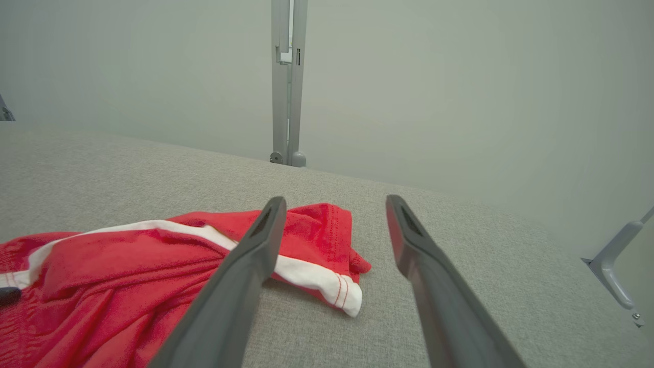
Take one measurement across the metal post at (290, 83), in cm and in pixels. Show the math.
Actual size ≈ 7.6 cm
Endpoints: (272, 83), (302, 83)
Apparent size = 302 − 272 = 30 px
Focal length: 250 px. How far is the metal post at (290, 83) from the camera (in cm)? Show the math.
Depth = focal length × actual size / apparent size = 250 × 7.6 / 30 = 63.3 cm
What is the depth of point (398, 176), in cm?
71.4
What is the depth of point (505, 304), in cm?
22.8
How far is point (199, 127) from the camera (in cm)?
72.9
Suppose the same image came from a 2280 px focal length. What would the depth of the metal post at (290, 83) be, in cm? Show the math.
Depth = focal length × actual size / apparent size = 2280 × 7.6 / 30 = 577.6 cm
